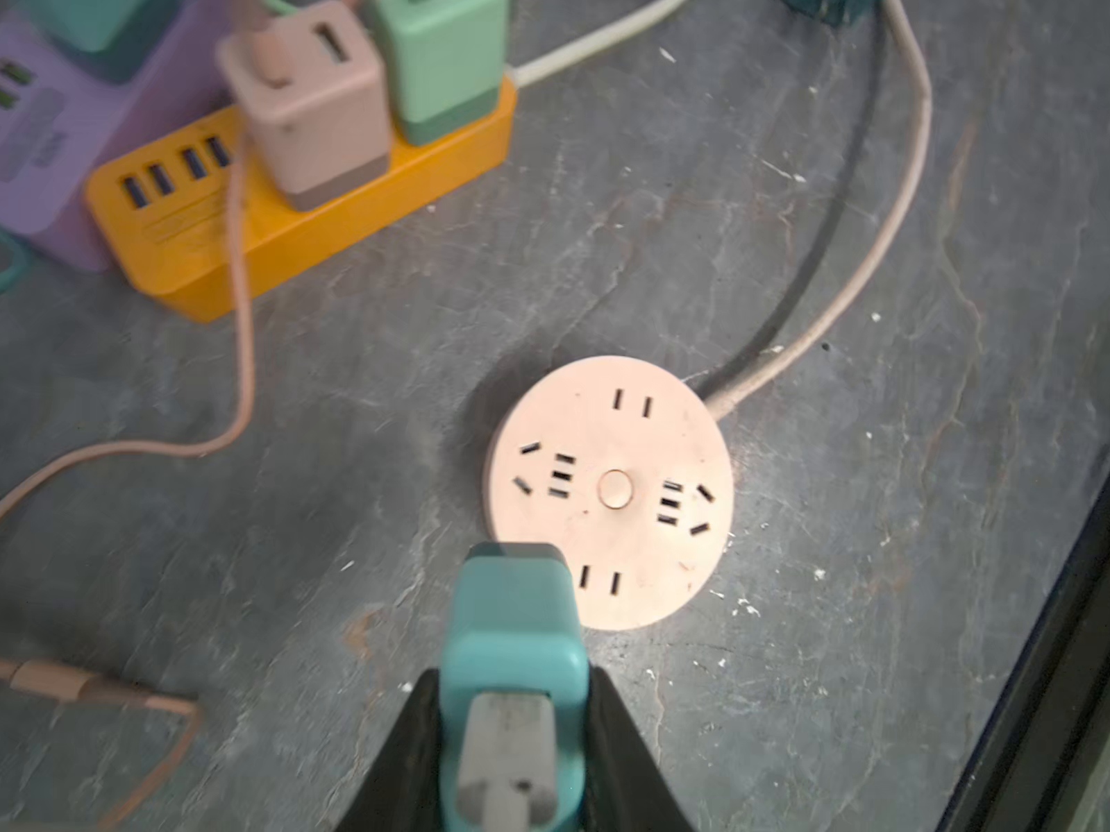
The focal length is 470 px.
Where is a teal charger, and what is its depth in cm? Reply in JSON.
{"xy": [512, 636], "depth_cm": 7.9}
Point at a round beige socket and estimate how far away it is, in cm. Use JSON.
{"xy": [609, 463], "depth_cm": 18.3}
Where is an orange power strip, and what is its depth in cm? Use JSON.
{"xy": [155, 194], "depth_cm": 16.5}
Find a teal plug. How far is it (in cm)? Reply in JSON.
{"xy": [438, 38], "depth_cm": 14.1}
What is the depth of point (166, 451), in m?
0.171
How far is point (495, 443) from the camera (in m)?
0.179
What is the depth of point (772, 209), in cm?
23.7
